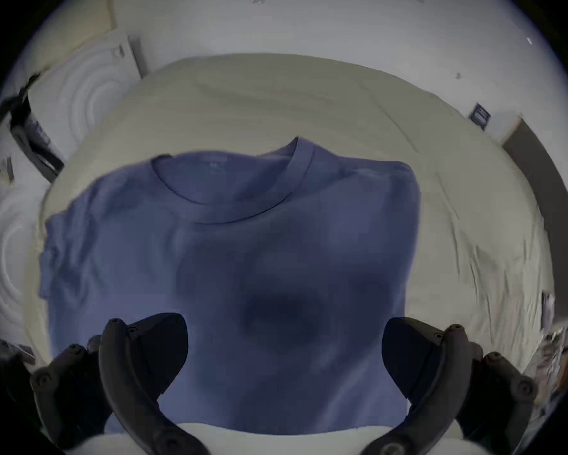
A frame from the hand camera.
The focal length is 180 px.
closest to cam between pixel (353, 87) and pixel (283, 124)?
pixel (283, 124)
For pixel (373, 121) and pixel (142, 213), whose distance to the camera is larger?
pixel (373, 121)
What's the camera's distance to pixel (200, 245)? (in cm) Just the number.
13
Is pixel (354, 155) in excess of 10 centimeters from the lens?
yes
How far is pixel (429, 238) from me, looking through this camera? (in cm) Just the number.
15
